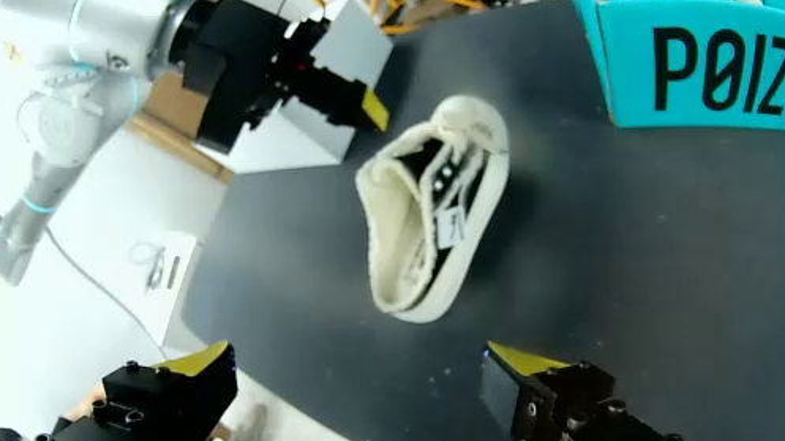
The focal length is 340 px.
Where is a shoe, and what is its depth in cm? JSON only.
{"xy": [436, 201], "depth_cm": 28.1}
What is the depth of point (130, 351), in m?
1.266
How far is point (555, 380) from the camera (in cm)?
7.2
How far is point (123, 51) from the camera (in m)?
0.168
